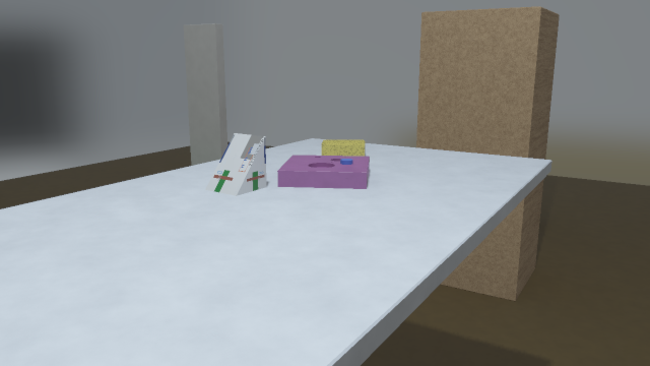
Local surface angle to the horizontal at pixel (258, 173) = 90°
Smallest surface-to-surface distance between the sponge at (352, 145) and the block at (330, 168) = 5 in
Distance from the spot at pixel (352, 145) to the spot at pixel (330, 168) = 11 in
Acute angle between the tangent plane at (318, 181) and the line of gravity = 0°
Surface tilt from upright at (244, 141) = 40°
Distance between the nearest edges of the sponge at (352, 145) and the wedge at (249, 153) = 12 in
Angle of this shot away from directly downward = 77°
